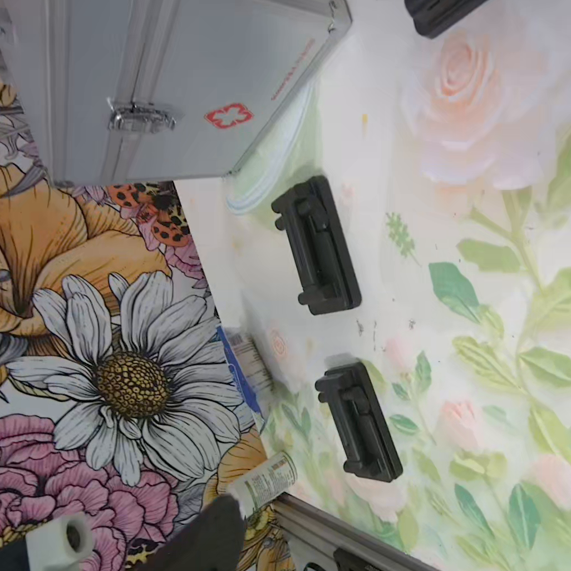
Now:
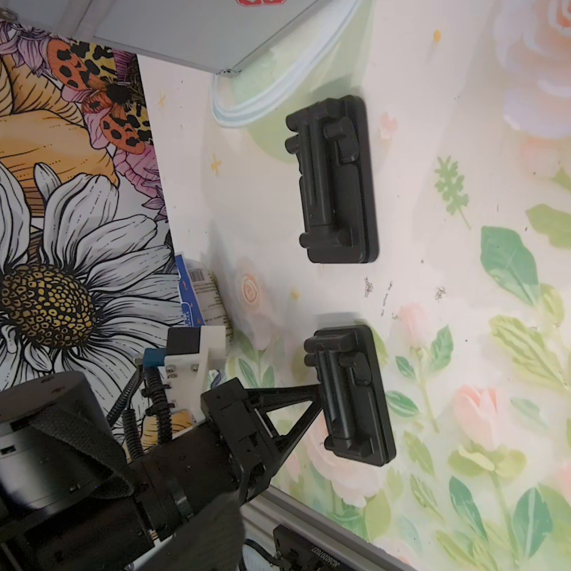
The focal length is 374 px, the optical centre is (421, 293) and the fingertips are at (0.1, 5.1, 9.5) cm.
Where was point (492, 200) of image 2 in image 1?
[431, 240]
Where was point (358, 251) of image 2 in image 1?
[342, 300]
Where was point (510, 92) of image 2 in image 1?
[423, 152]
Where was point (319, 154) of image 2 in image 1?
[299, 228]
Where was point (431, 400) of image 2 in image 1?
[425, 417]
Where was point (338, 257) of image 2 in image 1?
[330, 308]
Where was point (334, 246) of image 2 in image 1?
[322, 300]
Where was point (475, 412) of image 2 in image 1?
[459, 423]
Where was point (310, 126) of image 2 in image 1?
[288, 208]
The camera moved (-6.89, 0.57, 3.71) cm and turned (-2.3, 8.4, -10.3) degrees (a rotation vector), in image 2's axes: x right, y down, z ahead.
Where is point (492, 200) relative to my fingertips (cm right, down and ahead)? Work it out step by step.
Same point in image 1: (431, 240)
Lens distortion: small
With the camera's turn undone = (431, 240) rotated by (2.3, -8.4, 10.3) degrees = (387, 222)
Disparity in x = 387 − 492 = -105 px
Pixels from centre = 387 − 421 = -34 px
Depth = (focal length × move right − pixels from centre × move ahead) / disparity = (374 × (-6.89) − (-34) × 3.71) / (-105) = (-2576.86 − (-126.14)) / (-105) = -2450.72 / (-105) = 23.3 cm
Right of the camera ≈ 4.5 cm
Down from the camera ≈ -5.4 cm
Offset = (right, down, depth) − fingertips = (4.5, -5.4, 23.3) − (0.1, 5.1, 9.5) = (4.4, -10.5, 13.8) cm
Would closing now pinch that exact spot? no
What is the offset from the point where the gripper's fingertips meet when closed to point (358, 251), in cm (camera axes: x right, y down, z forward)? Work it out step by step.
Same point in image 1: (342, 300)
Lens distortion: small
With the camera's turn undone = (342, 300) rotated by (2.3, -8.4, 10.3) degrees = (284, 265)
Disparity in x = 284 − 358 = -74 px
Pixels from centre = 284 − 421 = -137 px
Depth = (focal length × move right − pixels from centre × move ahead) / disparity = (374 × (-6.89) − (-137) × 3.71) / (-74) = (-2576.86 − (-508.27)) / (-74) = -2068.59 / (-74) = 28.0 cm
Right of the camera ≈ -4.7 cm
Down from the camera ≈ -2.9 cm
Offset = (right, down, depth) − fingertips = (-4.7, -2.9, 28.0) − (0.1, 5.1, 9.5) = (-4.8, -8.0, 18.5) cm
Would closing now pinch that exact spot? no
